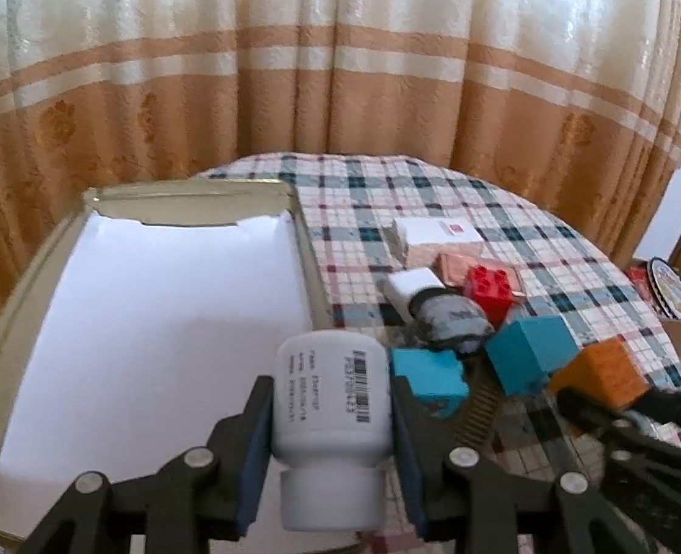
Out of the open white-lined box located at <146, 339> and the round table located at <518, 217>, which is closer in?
the open white-lined box
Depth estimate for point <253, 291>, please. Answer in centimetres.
26.4 centimeters
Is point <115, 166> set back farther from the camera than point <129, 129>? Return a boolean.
true
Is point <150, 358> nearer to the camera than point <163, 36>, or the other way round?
point <150, 358>
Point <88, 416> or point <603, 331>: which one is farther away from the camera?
point <603, 331>
